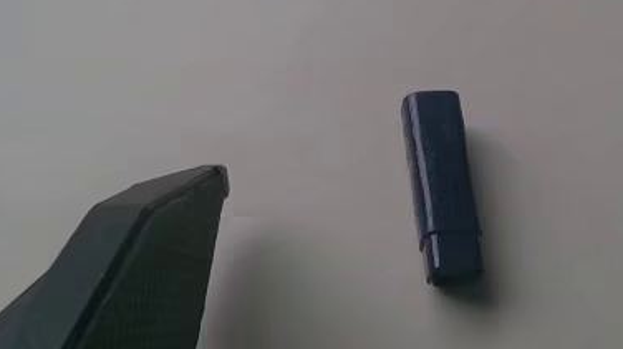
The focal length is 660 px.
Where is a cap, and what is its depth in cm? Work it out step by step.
Position in the image: (439, 184)
Edges: (427, 91), (457, 284)
Apparent span = √((457 - 427)² + (284 - 91)²) = 195 px
True span ≈ 3.3 cm
Depth = focal length × true span / apparent span = 660 × 3.3 / 195 = 11.2 cm
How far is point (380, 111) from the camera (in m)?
0.118
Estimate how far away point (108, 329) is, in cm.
6.2
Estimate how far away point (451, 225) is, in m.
0.103
